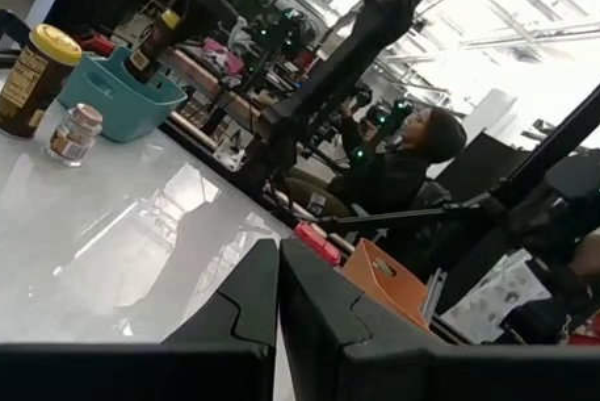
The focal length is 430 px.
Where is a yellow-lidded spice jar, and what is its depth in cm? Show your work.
Pixel: (50, 57)
Edges: (8, 134), (63, 32)
Apparent size = √((63 - 8)² + (134 - 32)²) = 116 px
Real size ≈ 11.7 cm
Distance from the camera = focal length × real size / apparent size = 430 × 11.7 / 116 = 43.4 cm
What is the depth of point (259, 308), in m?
0.068
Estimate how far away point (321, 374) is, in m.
0.069
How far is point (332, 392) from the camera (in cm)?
6.3
